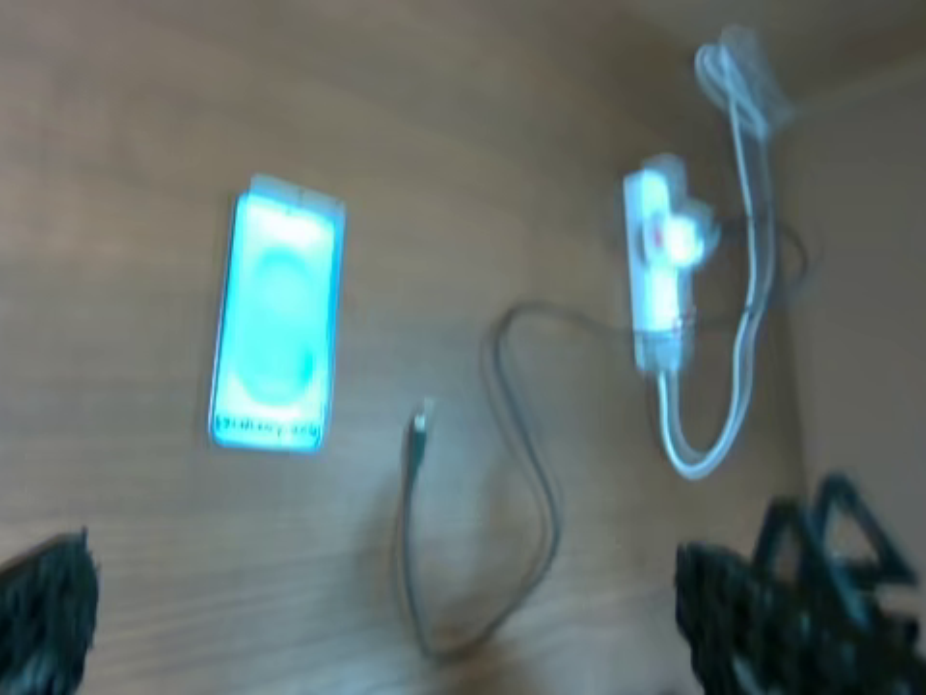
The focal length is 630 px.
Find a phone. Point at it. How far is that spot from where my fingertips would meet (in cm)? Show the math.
Where the fingertips would meet: at (392, 570), depth ≈ 9.5 cm
Phone: at (271, 402), depth ≈ 36.5 cm
Ahead = object depth − fingertip depth = 36.5 − 9.5 = 27.0 cm
Right of the fingertips ≈ -7.3 cm
Down from the fingertips ≈ -0.3 cm
Straight-line distance = √(ahead² + right² + down²) = √(27.0² + (-7.3)² + (-0.3)²) = 28.0 cm
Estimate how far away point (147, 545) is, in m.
0.314
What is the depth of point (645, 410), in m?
0.621
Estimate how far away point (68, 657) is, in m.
0.087
